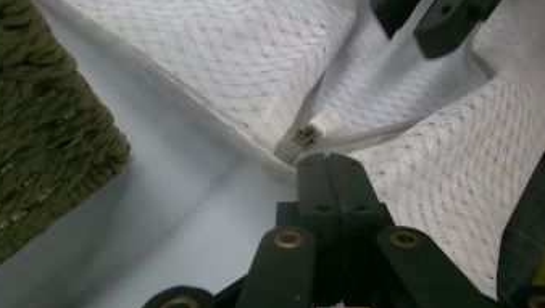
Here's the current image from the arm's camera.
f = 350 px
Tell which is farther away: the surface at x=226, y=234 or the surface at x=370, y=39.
the surface at x=370, y=39
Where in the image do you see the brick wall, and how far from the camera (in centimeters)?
I'd need a view that shows the brick wall, and this one doesn't.
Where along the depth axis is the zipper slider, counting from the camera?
around 13.7 centimeters
